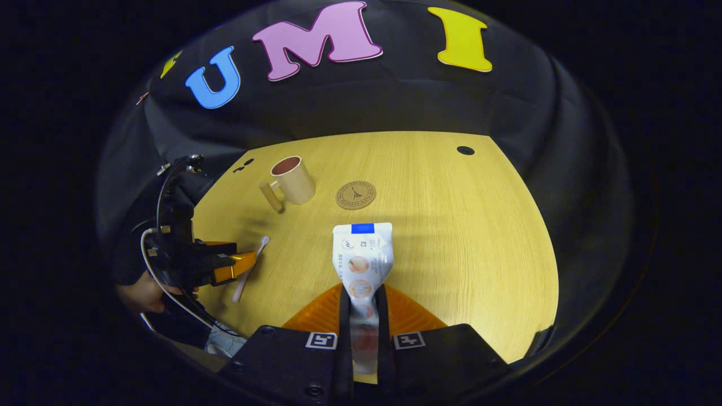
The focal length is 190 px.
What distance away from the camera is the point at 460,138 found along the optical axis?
0.49 m

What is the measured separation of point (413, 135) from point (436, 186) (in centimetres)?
28.6

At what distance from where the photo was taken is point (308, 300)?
248mm

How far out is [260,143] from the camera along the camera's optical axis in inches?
27.54

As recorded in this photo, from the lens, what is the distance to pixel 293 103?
0.50 meters

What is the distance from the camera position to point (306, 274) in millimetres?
282

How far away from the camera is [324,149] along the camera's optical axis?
22.98 inches

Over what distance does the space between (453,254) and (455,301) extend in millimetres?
87

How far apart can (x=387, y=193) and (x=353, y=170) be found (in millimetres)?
137

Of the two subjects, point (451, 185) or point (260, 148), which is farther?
point (260, 148)

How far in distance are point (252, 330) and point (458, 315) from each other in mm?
341

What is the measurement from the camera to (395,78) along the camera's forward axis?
0.39 meters

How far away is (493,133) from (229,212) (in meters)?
0.93

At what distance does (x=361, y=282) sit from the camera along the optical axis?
120mm

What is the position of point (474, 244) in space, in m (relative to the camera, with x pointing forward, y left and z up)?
(0.259, -0.189, -0.068)

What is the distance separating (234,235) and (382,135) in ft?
1.91

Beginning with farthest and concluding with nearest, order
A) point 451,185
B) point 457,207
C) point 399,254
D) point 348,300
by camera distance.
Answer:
1. point 451,185
2. point 457,207
3. point 399,254
4. point 348,300

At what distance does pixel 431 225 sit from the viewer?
1.001 feet

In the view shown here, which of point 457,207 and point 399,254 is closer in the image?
point 399,254

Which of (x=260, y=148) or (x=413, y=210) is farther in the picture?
(x=260, y=148)

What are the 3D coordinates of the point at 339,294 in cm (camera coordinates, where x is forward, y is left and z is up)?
(12.2, 1.7, -7.3)

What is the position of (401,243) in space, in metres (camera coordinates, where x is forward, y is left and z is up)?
(0.291, -0.067, -0.066)

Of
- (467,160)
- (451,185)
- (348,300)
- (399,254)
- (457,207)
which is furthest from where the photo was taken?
(467,160)
